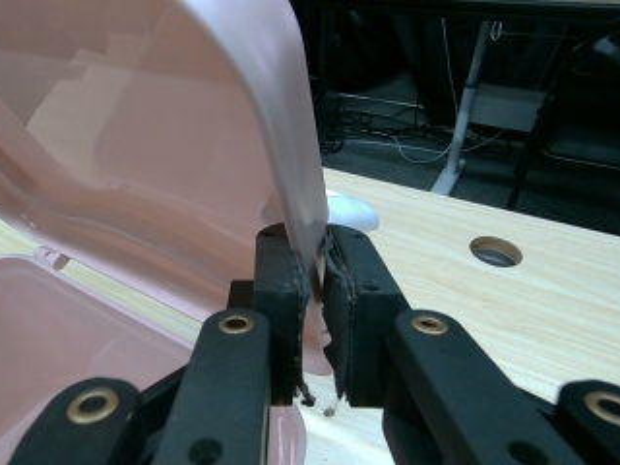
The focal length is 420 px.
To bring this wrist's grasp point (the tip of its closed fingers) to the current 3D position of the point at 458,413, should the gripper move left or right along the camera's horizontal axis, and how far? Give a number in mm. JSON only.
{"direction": "right", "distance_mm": 19}

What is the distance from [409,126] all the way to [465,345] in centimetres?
222.6

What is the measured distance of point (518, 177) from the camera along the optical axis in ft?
4.049

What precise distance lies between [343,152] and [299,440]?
187.0cm

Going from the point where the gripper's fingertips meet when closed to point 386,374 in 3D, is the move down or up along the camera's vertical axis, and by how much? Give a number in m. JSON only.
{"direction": "down", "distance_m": 0.019}

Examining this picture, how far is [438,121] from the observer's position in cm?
206.9

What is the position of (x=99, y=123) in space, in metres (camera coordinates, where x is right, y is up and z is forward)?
(-0.089, 0.047, 0.171)

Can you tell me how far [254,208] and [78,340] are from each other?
0.177m

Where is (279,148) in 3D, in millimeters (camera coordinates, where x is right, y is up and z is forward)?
(-6, 16, 80)

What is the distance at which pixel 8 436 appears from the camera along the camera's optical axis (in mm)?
256

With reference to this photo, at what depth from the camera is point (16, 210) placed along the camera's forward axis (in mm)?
207

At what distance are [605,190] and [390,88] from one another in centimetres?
103.9

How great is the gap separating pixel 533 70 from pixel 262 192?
5.480 ft

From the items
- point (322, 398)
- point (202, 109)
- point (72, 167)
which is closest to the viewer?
point (202, 109)

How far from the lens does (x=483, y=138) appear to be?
1803 millimetres

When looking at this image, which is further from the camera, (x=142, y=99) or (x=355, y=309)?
(x=142, y=99)

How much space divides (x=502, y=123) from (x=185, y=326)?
5.052 feet

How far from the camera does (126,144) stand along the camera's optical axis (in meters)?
0.172

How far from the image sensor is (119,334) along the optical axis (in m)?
0.228

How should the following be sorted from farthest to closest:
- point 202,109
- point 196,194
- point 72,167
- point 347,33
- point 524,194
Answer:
point 347,33, point 524,194, point 72,167, point 196,194, point 202,109

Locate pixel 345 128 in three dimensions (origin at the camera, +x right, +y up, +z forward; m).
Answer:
(0.178, 0.529, 2.173)

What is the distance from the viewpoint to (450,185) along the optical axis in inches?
66.94

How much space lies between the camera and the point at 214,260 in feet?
0.590

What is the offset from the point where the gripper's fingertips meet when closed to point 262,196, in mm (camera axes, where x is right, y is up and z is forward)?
(-16, 19, 35)

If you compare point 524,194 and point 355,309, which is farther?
point 524,194

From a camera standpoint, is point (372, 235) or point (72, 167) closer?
point (72, 167)

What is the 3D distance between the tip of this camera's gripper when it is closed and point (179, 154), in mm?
80
